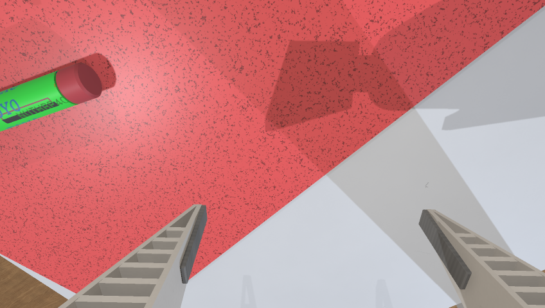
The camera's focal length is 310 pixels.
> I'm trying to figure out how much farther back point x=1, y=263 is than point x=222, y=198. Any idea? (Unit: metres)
0.988 m
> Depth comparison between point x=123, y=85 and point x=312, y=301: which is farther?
point x=312, y=301
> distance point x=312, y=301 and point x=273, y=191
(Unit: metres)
0.105 m
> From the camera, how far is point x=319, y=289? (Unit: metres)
0.226 m
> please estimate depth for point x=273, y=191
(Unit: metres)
0.183 m
